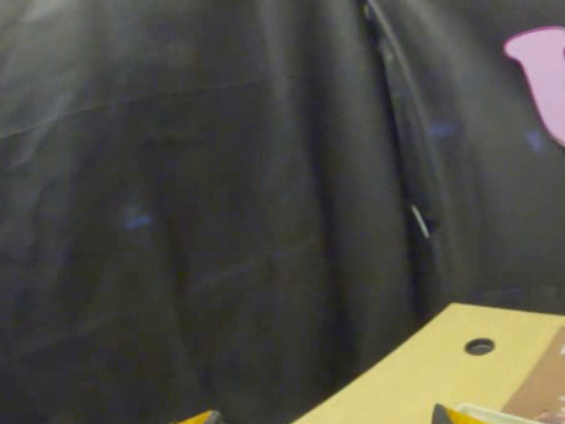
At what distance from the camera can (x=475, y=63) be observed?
836 millimetres

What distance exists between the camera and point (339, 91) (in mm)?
974

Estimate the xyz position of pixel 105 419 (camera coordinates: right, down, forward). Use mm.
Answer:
(-341, 419, 617)

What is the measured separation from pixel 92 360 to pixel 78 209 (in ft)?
1.010

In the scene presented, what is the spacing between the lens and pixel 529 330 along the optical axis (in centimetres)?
61.0

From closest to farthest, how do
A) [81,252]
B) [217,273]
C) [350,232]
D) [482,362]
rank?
1. [482,362]
2. [81,252]
3. [217,273]
4. [350,232]

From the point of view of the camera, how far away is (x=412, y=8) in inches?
36.75

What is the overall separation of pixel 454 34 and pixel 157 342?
1.015 metres

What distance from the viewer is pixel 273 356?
818 mm

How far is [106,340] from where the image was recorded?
662 millimetres

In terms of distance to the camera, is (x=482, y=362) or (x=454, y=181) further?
(x=454, y=181)

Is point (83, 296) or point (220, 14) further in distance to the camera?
point (220, 14)

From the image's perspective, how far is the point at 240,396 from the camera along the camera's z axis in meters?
0.766

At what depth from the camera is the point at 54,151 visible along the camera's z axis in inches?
26.63

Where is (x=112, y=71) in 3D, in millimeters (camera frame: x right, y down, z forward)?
(-345, -331, 741)

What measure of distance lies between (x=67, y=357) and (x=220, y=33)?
827 mm

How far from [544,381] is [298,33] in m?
1.007

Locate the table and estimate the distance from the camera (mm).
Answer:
(397, 391), 584 mm
